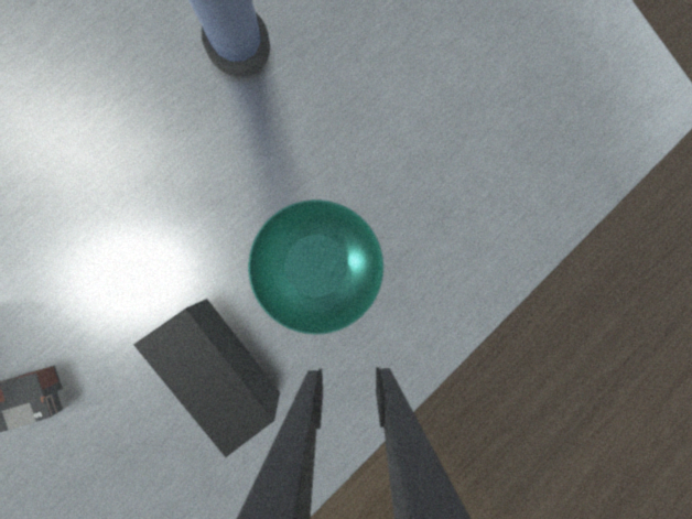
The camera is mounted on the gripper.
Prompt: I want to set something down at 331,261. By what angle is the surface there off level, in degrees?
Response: 0 degrees

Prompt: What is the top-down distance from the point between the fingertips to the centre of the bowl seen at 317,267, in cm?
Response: 3.7 cm

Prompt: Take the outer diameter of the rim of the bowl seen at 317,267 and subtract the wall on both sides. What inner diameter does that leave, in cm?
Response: 17.0 cm

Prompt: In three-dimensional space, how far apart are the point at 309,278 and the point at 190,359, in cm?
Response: 18.5 cm

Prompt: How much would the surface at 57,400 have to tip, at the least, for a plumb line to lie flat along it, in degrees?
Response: 0 degrees

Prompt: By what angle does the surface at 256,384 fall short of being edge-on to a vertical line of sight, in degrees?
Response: 0 degrees

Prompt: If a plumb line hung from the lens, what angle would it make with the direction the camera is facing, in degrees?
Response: 6 degrees

